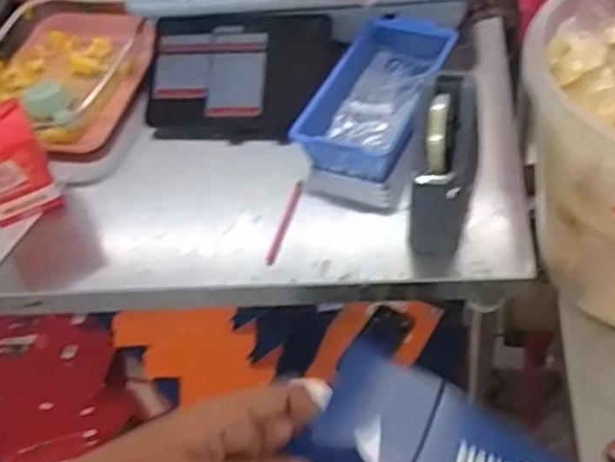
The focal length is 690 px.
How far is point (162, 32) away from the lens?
0.993m

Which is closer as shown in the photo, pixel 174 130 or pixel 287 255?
pixel 287 255

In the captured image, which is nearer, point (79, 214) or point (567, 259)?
point (567, 259)

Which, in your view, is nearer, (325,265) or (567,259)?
(567,259)

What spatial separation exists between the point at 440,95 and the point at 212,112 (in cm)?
32.5

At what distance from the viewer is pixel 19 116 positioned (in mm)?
866

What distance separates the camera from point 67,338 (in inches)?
49.44

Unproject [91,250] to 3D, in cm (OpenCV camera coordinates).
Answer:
(-26.1, 2.7, 88.7)

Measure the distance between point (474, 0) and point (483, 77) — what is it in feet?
0.352

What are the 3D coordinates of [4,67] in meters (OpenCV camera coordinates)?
(-0.419, -0.224, 1.061)

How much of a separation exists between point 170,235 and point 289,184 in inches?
6.17

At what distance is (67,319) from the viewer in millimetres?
1262

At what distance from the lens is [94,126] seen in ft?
3.256

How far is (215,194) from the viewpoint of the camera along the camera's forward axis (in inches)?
35.26

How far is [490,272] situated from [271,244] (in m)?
0.254

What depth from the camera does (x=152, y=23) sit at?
1.039 metres

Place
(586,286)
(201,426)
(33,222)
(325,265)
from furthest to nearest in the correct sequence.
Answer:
(33,222) → (325,265) → (586,286) → (201,426)

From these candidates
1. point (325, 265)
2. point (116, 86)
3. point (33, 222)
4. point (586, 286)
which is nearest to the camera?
point (586, 286)

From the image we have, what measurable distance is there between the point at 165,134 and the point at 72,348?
0.498 meters

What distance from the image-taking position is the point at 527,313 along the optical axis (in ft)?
4.248

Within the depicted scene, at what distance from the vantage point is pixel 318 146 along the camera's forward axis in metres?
0.894

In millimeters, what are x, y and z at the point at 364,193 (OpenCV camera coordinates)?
(72, -45, 857)

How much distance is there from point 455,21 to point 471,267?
41.0 cm
